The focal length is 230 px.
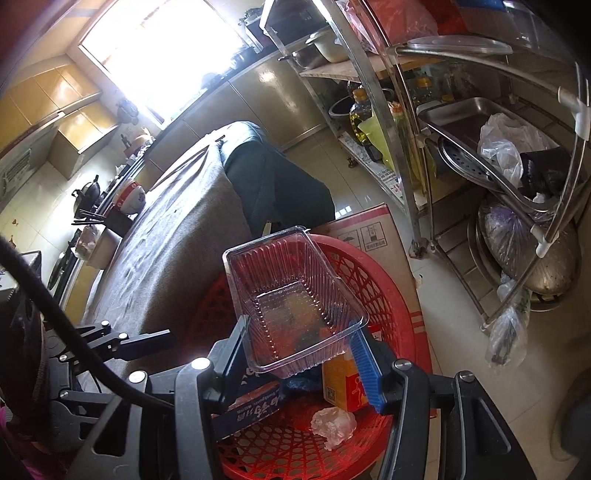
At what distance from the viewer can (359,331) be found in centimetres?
9.4

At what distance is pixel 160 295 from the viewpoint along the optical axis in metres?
0.212

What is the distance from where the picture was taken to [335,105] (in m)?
0.820

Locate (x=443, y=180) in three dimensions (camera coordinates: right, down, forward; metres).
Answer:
(0.421, -0.232, 0.535)

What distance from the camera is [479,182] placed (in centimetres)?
24.2

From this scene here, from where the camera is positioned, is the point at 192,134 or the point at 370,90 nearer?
the point at 370,90

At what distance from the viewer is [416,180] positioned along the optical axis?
535mm

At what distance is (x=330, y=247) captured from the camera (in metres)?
0.198

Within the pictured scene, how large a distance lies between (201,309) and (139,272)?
0.524 feet

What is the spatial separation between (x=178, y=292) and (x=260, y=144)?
25.5 centimetres

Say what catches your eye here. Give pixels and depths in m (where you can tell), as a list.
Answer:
- cardboard box [372, 229]: 0.348 m
- basket [391, 295]: 0.146 m
- clear plastic tray [292, 299]
- bowl [131, 195]: 0.586 m

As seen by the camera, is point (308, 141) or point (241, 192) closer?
point (241, 192)

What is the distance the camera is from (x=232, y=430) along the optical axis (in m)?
0.166

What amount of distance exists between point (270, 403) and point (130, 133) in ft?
8.174

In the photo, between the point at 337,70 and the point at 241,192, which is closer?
the point at 241,192

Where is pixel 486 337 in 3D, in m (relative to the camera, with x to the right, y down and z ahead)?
(0.502, 0.207, 0.428)

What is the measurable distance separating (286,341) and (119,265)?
534mm

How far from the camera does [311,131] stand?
148.5cm
